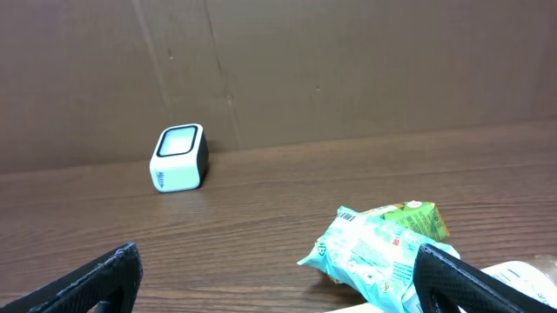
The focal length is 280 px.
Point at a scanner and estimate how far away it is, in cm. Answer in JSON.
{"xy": [178, 158], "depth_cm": 51.1}
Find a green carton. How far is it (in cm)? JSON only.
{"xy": [416, 217], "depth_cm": 29.0}
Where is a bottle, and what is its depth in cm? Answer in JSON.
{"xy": [522, 276], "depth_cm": 22.1}
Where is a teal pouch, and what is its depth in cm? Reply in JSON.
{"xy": [379, 252], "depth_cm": 24.8}
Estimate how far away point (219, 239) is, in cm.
38.8
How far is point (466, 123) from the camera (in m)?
0.584
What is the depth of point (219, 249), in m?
0.370
